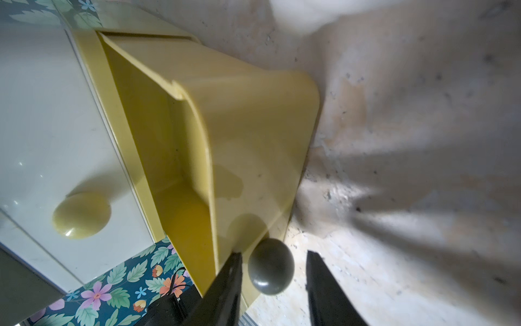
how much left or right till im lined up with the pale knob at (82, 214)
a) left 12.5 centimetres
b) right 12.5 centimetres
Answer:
a
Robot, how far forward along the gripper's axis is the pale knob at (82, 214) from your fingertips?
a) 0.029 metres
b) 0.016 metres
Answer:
a
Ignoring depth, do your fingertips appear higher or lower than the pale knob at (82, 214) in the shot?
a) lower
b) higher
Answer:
a
